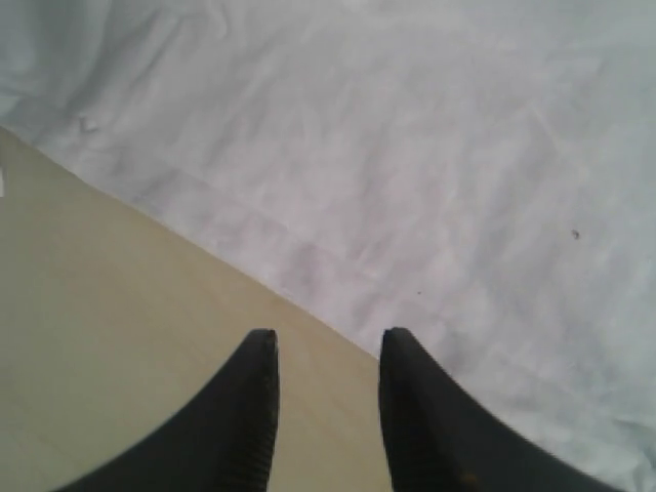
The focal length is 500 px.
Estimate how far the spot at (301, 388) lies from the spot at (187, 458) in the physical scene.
0.163 m
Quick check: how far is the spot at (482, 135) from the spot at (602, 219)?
0.055 m
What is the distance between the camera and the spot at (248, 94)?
0.214 m
